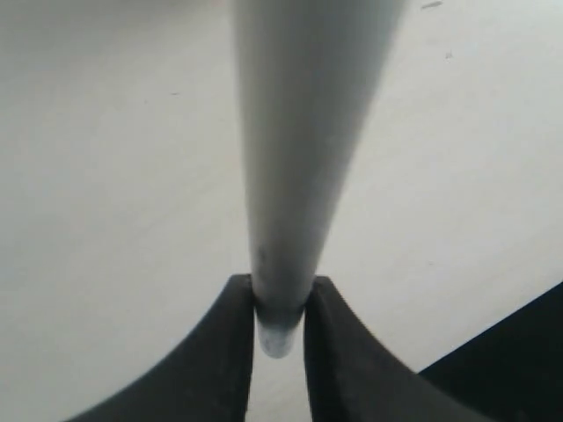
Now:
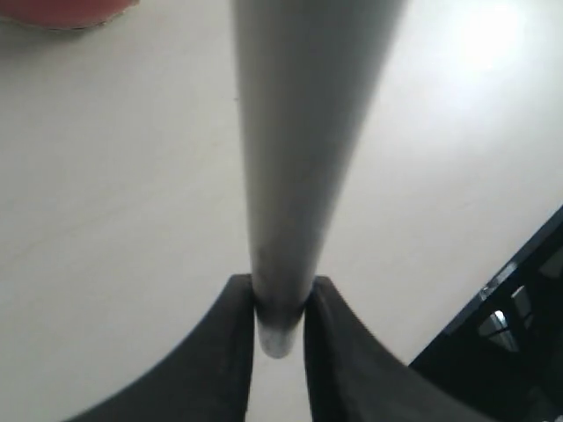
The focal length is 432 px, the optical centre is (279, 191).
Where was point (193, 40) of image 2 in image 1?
out of view
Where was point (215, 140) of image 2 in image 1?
[400, 54]
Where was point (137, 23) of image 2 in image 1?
out of view
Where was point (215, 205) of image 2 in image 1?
[394, 122]
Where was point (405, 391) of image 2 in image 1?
on the gripper
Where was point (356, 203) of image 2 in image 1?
[542, 119]
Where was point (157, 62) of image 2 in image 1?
out of view
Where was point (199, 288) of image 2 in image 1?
[374, 198]
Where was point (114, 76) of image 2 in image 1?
out of view
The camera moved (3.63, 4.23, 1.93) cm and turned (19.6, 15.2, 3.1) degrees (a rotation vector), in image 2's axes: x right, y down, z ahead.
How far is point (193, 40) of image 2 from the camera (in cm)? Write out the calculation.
Same point in image 1: out of view, so can't triangulate
Depth ≈ 27.4 cm
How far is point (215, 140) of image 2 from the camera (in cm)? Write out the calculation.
Same point in image 1: (400, 54)
Lens distortion: small
Without the rotation = (400, 54) rotated by (-19.6, -15.2, -3.1) degrees = (276, 206)
Shift in y = 206 − 140 = 66 px
Pixels from centre = 206 − 191 = 15 px
Depth = (focal length × move down − pixels from centre × move ahead) ÷ shift = (432 × 4.23 − 15 × 1.93) ÷ 66 = (1827.36 − 28.95) ÷ 66 = 1798.41 ÷ 66 = 27.2 cm
